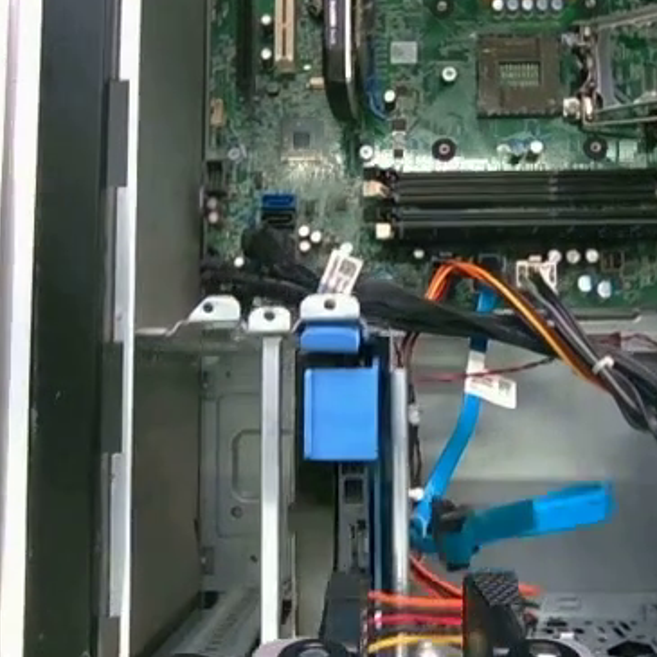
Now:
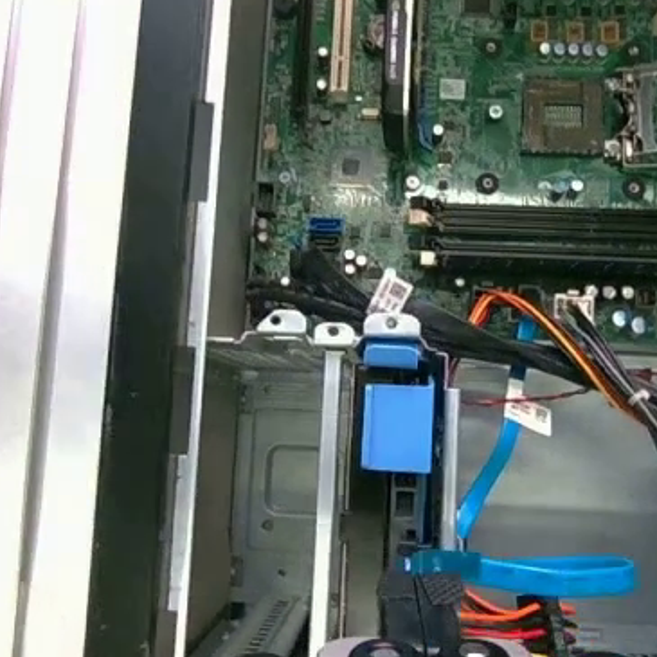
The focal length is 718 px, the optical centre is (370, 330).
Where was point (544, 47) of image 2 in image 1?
[497, 3]
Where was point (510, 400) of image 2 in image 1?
[470, 374]
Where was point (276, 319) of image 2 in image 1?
[208, 307]
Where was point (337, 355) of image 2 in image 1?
[275, 341]
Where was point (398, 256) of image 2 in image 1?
[355, 230]
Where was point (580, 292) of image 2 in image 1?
[543, 258]
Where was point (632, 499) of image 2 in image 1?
[604, 466]
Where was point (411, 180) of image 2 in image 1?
[364, 151]
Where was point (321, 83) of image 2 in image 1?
[266, 53]
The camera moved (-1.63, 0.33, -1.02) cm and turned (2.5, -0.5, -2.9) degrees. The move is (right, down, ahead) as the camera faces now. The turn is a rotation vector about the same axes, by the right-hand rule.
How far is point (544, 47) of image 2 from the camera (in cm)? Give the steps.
Match in image 1: (497, 3)
Lens distortion: small
With the camera's turn undone = (497, 3) rotated by (-2.5, 0.5, 2.9) degrees = (516, 46)
Disparity in x = 516 - 544 = -28 px
Pixels from centre = 516 - 370 = 146 px
Depth = (focal length * move right - pixels from centre * move ahead) / disparity = (718 * (-1.63) - 146 * (-1.02)) / (-28) = (-1170.34 - (-148.92)) / (-28) = -1021.42 / (-28) = 36.5 cm
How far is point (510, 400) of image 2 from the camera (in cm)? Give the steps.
Match in image 1: (470, 374)
Lens distortion: small
With the camera's turn undone = (470, 374) rotated by (-2.5, 0.5, 2.9) degrees = (474, 411)
Disparity in x = 474 - 510 = -36 px
Pixels from centre = 474 - 370 = 104 px
Depth = (focal length * move right - pixels from centre * move ahead) / disparity = (718 * (-1.63) - 104 * (-1.02)) / (-36) = (-1170.34 - (-106.08)) / (-36) = -1064.26 / (-36) = 29.6 cm
